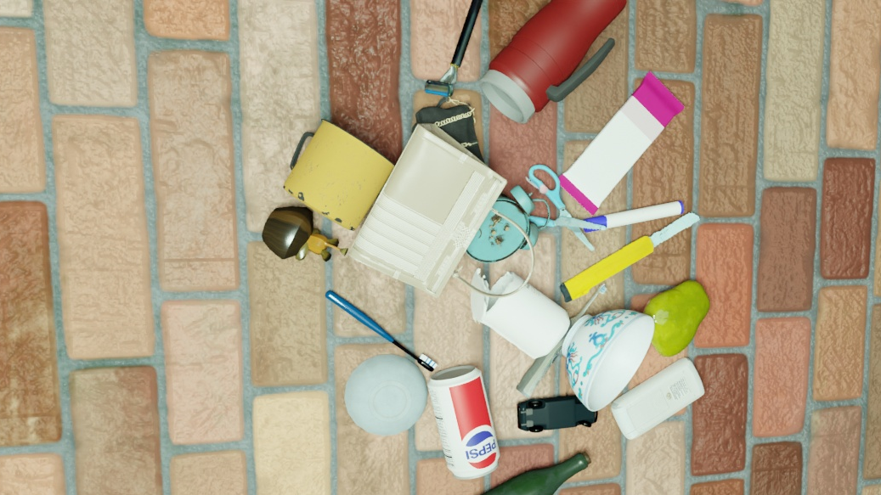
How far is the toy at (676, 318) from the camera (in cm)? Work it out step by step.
Edge pixels: (654, 331), (709, 305)
Actual size across the view: about 8.5 cm
Apparent size = sqrt((709 - 654)^2 + (331 - 305)^2) = 61 px
Focal length: about 780 px
Depth = focal length * actual size / apparent size = 780 * 8.5 / 61 = 108.7 cm
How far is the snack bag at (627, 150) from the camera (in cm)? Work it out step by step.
Edge pixels: (667, 88), (574, 199)
Actual size across the view: about 19.3 cm
Apparent size = sqrt((667 - 574)^2 + (199 - 88)^2) = 145 px
Depth = focal length * actual size / apparent size = 780 * 19.3 / 145 = 103.8 cm
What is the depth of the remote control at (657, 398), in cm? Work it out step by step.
Edge pixels: (617, 424), (698, 373)
Actual size across the view: about 13.4 cm
Apparent size = sqrt((698 - 617)^2 + (424 - 373)^2) = 96 px
Depth = focal length * actual size / apparent size = 780 * 13.4 / 96 = 108.9 cm
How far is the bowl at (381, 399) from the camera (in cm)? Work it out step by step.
Edge pixels: (344, 394), (427, 394)
Actual size across the view: about 10.5 cm
Apparent size = 427 - 344 = 83 px
Depth = focal length * actual size / apparent size = 780 * 10.5 / 83 = 98.7 cm
